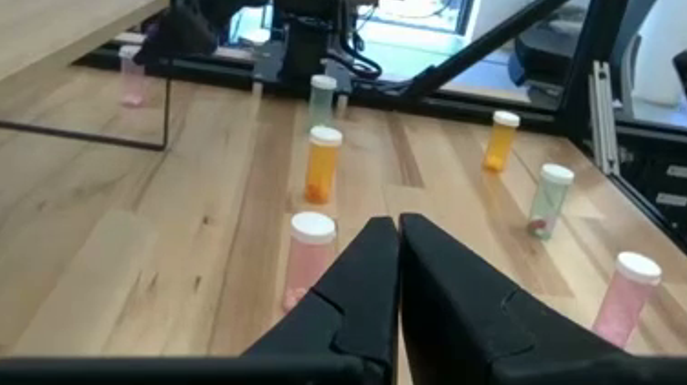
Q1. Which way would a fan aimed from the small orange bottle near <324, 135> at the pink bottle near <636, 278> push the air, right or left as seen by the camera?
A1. right

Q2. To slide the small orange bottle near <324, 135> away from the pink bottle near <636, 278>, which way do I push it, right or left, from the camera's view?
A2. left

